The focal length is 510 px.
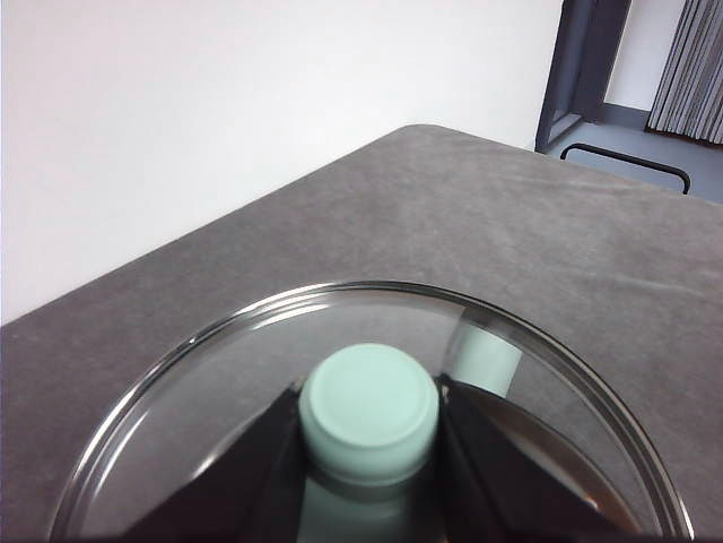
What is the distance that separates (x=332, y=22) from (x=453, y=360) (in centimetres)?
54.3

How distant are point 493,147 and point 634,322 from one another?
38.9 cm

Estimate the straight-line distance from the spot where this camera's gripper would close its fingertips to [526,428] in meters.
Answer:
0.07

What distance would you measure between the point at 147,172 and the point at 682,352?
508mm

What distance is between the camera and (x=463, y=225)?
59.0 cm

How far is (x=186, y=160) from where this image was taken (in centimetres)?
52.5

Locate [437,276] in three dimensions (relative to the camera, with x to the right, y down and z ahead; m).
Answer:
(0.067, 0.004, 0.510)

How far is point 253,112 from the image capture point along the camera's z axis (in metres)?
0.57

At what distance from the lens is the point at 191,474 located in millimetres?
156

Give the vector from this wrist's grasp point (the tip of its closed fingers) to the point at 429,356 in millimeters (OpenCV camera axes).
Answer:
(21, 2, 70)

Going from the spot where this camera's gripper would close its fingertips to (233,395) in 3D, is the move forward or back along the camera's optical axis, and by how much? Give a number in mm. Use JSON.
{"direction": "forward", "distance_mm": 53}

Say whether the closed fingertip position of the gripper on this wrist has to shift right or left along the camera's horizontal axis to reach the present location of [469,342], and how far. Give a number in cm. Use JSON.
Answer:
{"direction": "right", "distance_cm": 3.6}

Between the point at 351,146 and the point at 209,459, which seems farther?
the point at 351,146

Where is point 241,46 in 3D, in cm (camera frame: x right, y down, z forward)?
(-13.1, -22.9, 52.5)

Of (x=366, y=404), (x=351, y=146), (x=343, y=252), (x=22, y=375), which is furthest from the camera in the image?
(x=351, y=146)

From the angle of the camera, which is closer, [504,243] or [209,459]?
[209,459]

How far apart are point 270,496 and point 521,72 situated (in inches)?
47.25

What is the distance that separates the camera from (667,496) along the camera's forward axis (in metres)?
0.13

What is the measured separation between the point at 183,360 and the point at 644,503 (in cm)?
14.3

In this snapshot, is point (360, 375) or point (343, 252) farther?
point (343, 252)

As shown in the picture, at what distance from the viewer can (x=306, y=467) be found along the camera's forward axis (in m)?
0.11

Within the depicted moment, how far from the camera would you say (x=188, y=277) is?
0.50 m

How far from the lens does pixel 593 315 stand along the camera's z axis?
1.545 feet

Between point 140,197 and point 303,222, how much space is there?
0.17 metres

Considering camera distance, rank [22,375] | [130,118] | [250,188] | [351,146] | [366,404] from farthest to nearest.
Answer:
[351,146] > [250,188] > [130,118] > [22,375] > [366,404]

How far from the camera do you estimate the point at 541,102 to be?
1310 millimetres

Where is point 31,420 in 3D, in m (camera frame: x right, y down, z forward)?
(-0.238, 0.104, 0.362)
